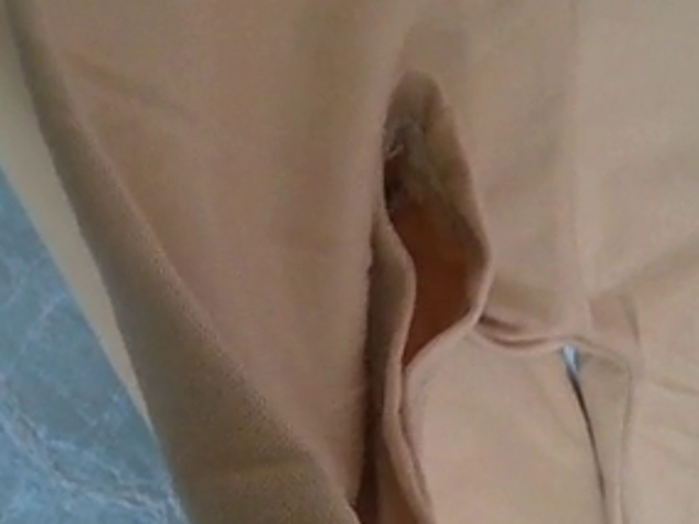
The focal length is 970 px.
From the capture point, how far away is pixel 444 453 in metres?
0.224

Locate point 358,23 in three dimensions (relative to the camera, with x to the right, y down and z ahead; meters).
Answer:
(0.001, -0.042, 0.175)

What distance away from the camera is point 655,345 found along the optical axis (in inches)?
9.15

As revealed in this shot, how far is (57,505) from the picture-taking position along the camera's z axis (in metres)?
0.194

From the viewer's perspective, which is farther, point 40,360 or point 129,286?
point 40,360

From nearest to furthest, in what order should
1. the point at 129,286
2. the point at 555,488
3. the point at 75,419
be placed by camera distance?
the point at 129,286, the point at 75,419, the point at 555,488

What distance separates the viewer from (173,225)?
16.8 cm

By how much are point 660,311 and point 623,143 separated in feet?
0.147

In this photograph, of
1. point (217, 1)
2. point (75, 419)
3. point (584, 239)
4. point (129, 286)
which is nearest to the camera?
point (129, 286)

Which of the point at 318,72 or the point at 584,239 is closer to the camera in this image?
the point at 318,72

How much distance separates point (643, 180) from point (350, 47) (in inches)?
2.97

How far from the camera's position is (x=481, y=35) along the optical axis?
0.188m

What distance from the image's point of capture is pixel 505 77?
19.3 centimetres

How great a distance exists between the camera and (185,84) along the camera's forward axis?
16.8cm

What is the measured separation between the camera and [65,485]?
0.193 m

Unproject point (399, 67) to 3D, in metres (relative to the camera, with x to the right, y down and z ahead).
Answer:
(0.009, -0.035, 0.182)

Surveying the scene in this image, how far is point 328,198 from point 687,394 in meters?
0.119

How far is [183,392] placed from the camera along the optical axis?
128 millimetres

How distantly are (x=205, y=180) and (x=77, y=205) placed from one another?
26 millimetres

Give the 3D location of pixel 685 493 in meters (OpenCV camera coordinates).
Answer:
(0.092, 0.063, 0.261)

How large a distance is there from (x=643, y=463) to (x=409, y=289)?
100mm

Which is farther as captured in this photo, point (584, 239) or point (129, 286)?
point (584, 239)
